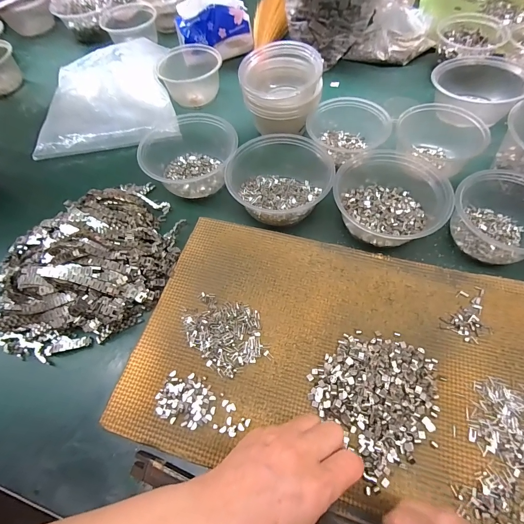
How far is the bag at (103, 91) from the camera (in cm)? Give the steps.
Edge pixels: (46, 114), (175, 114)
Real span ≈ 23.2 cm
Span in pixels = 175 - 46 = 129 px
Focal length ≈ 310 px
Distance = focal length · real span / span in pixels = 310 · 23.2 / 129 = 55.8 cm
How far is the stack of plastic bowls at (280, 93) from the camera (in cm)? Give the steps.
Edge pixels: (282, 40), (282, 133)
Real span ≈ 14.1 cm
Span in pixels = 133 - 40 = 93 px
Distance = focal length · real span / span in pixels = 310 · 14.1 / 93 = 47.0 cm
